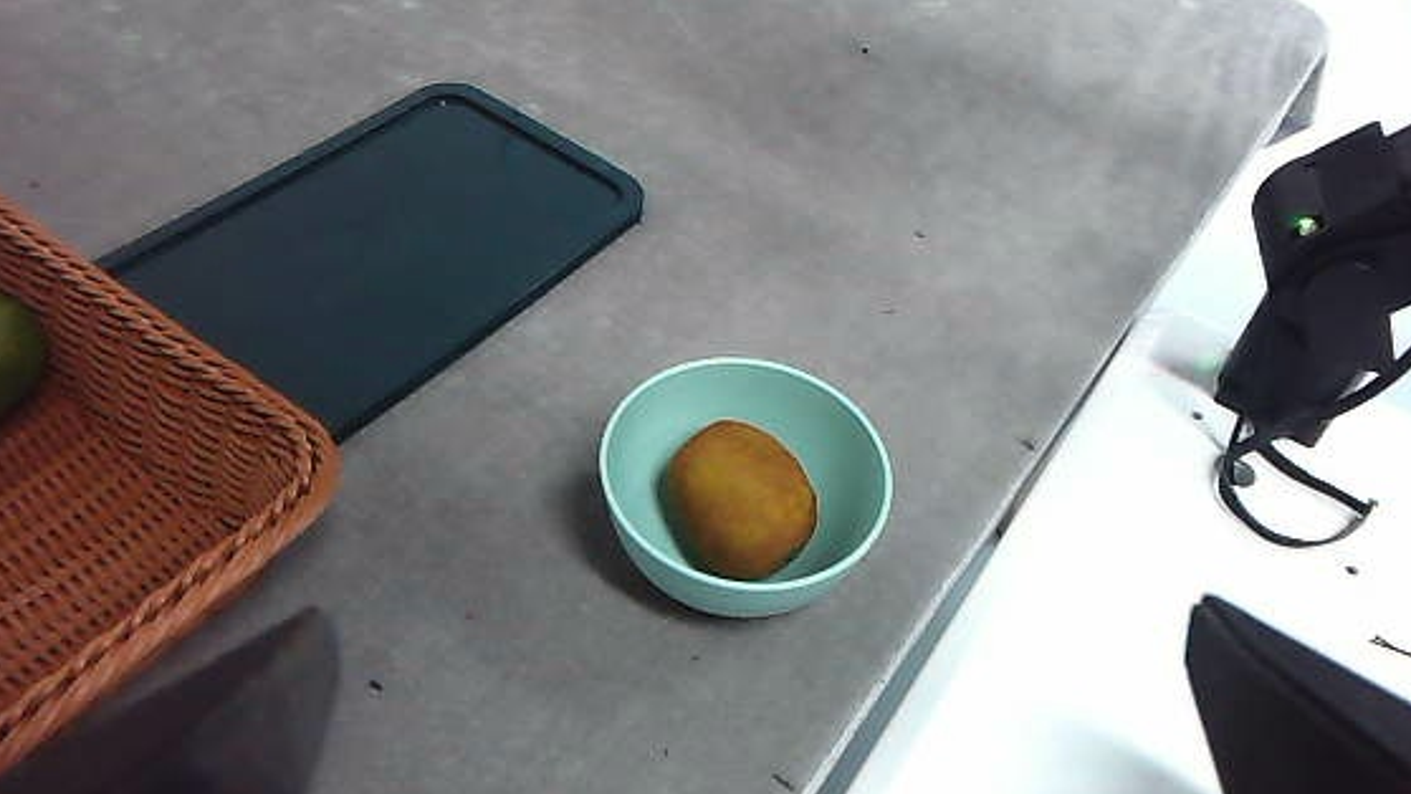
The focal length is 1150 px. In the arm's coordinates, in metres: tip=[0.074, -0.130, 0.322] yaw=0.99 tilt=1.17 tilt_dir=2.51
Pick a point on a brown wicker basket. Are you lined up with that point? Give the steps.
Brown wicker basket: at (92, 484)
Spot straight below the gripper: below the image
Offset right in the image ≈ -0.241 m
Offset up in the image ≈ 0.234 m
Image right, in the arm's axes = (cos(yaw), sin(yaw)) = (cos(0.99), sin(0.99)) = (0.549, 0.836)
Image up, in the arm's axes = (-sin(yaw), cos(yaw)) = (-0.836, 0.549)
Move = offset right × image right + offset up × image up = -0.241 × (0.549, 0.836) + 0.234 × (-0.836, 0.549) = (-0.328, -0.073) m
Target = tip + move = (0.074, -0.130) + (-0.328, -0.073) = (-0.254, -0.203) m
Distance to move = √((-0.328)² + (-0.073)²) = 0.336 m
Lined up (within 0.02 m)? 0.336 ≥ 0.02, so no
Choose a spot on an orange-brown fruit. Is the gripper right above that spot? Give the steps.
Orange-brown fruit: at (742, 499)
Spot straight below the gripper: below the image
Offset right in the image ≈ 0.019 m
Offset up in the image ≈ 0.230 m
Image right, in the arm's axes = (cos(yaw), sin(yaw)) = (cos(0.99), sin(0.99)) = (0.549, 0.836)
Image up, in the arm's axes = (-sin(yaw), cos(yaw)) = (-0.836, 0.549)
Move = offset right × image right + offset up × image up = 0.019 × (0.549, 0.836) + 0.230 × (-0.836, 0.549) = (-0.182, 0.142) m
Target = tip + move = (0.074, -0.130) + (-0.182, 0.142) = (-0.108, 0.012) m
Distance to move = √((-0.182)² + 0.142²) = 0.231 m
Lined up (within 0.02 m)? 0.231 ≥ 0.02, so no
